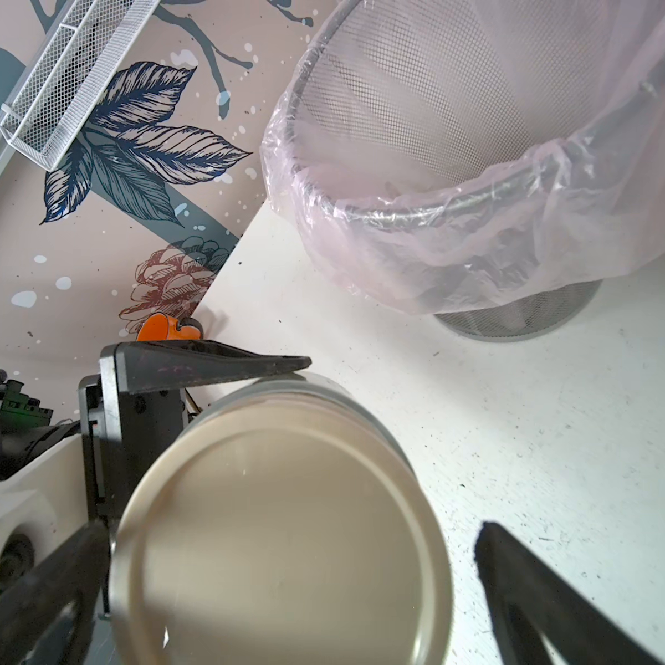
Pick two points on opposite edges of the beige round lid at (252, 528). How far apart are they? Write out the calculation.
Physical size ≈ 7.5 cm
Edges: (119, 528), (438, 528)
Apparent size = 438 − 119 = 319 px
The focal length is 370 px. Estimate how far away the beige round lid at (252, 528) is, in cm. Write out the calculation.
Distance = focal length × physical size ÷ apparent size = 370 × 7.5 ÷ 319 = 8.7 cm
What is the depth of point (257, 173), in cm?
75.6
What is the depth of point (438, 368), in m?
0.432
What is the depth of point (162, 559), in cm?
9.1
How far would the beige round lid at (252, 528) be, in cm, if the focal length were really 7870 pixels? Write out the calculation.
Distance = focal length × physical size ÷ apparent size = 7870 × 7.5 ÷ 319 = 185.0 cm
